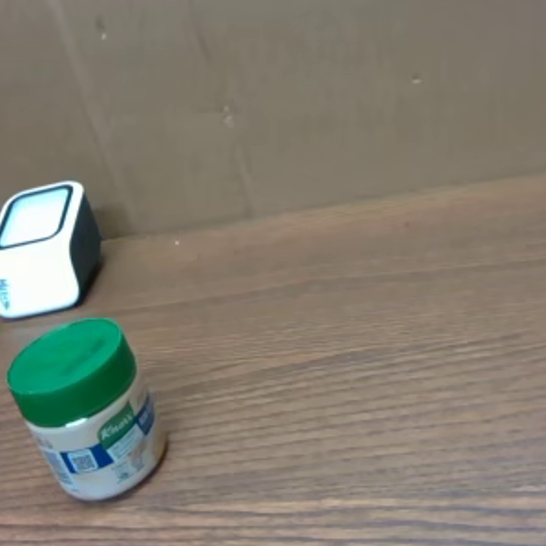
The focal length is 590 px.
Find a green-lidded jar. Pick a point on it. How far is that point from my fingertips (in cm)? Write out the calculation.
Where the fingertips would meet: at (285, 452), depth ≈ 9.5 cm
Green-lidded jar: at (79, 391), depth ≈ 30.3 cm
Ahead = object depth - fingertip depth = 30.3 - 9.5 = 20.8 cm
Right of the fingertips ≈ -10.6 cm
Down from the fingertips ≈ 4.6 cm
Distance = √(ahead² + right² + down²) = √(20.8² + (-10.6)² + 4.6²) = 23.8 cm
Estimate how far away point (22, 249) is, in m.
0.549
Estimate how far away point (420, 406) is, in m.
0.347
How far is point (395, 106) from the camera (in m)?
0.583
